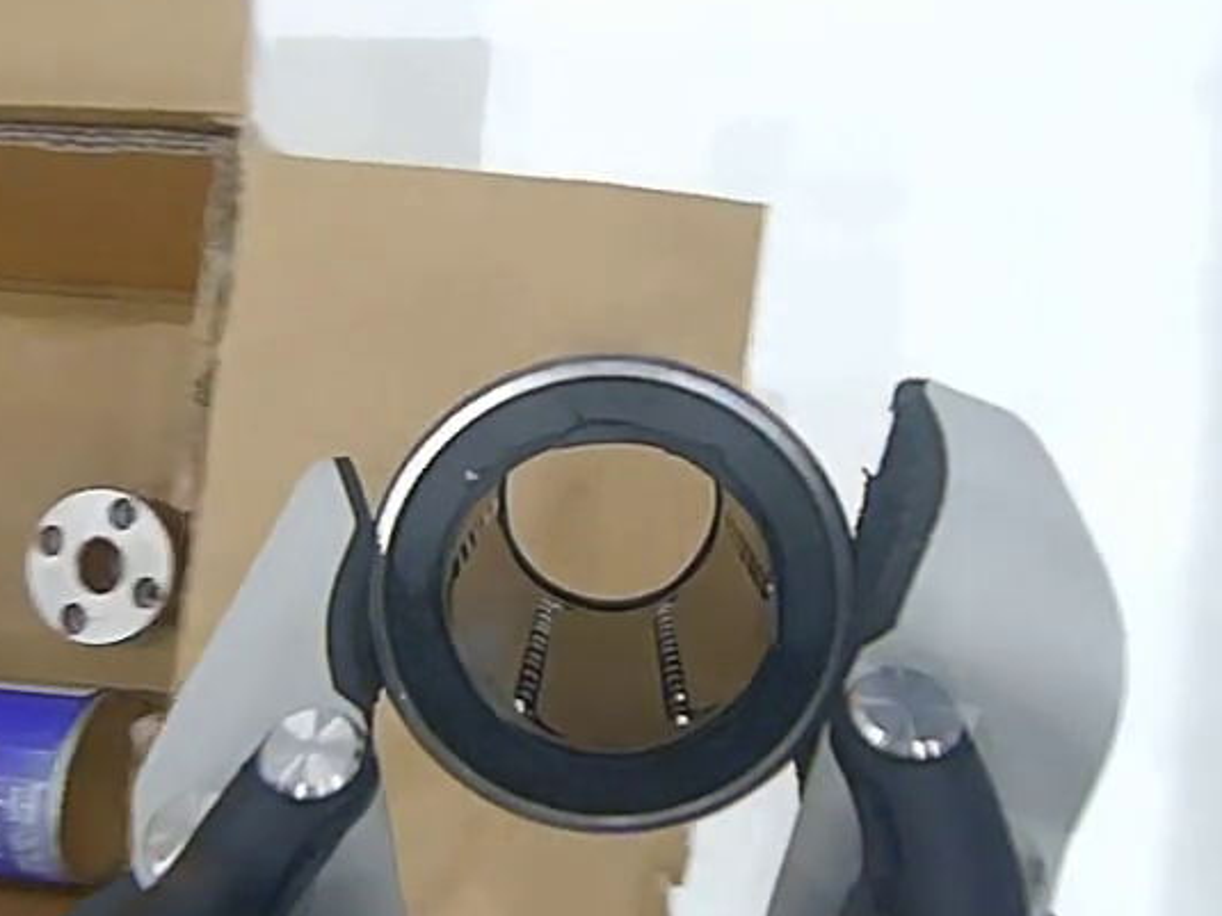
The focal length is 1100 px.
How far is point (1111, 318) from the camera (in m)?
0.38
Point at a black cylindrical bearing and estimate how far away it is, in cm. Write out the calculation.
Location: (599, 713)
Edges: (612, 359), (612, 830)
Apparent span = 830 − 359 = 471 px
Actual span ≈ 5.1 cm
Depth = focal length × actual span ÷ apparent span = 1100 × 5.1 ÷ 471 = 11.9 cm
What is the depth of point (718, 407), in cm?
12.0
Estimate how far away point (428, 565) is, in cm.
11.6
